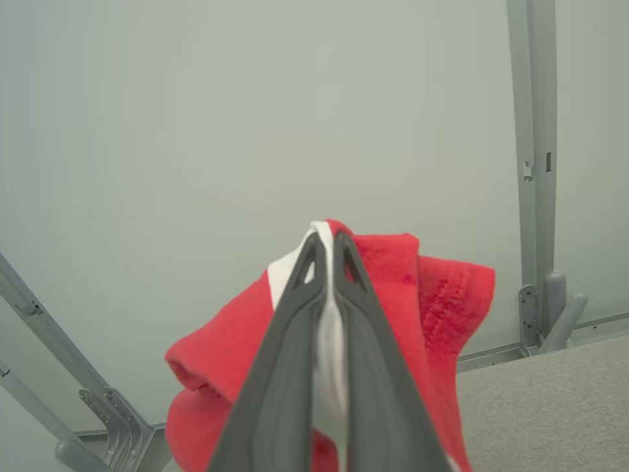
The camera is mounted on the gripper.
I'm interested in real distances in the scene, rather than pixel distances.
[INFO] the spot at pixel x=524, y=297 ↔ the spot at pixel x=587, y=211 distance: 19.7 centimeters
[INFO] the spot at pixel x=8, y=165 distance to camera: 53.7 centimeters
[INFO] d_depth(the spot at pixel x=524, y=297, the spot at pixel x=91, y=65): 16.3 centimeters
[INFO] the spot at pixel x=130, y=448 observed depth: 77.8 centimeters
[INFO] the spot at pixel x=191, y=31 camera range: 44.9 centimeters
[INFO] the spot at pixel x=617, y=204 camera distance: 55.1 centimeters
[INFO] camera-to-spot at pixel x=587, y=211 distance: 56.0 centimeters
